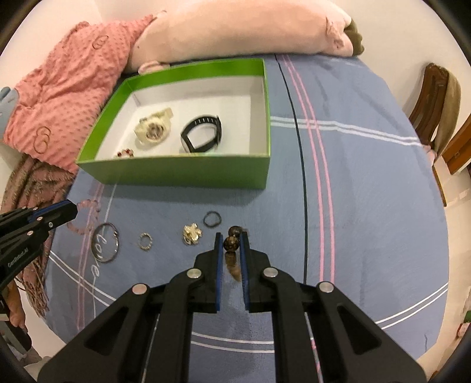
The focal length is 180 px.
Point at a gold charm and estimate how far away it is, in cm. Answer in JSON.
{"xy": [192, 233], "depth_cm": 19.9}
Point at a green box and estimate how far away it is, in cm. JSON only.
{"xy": [231, 89], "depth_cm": 29.9}
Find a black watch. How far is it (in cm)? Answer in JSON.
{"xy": [202, 120], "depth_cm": 26.3}
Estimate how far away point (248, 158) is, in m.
0.17
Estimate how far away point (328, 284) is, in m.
0.07
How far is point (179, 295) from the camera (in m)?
0.07
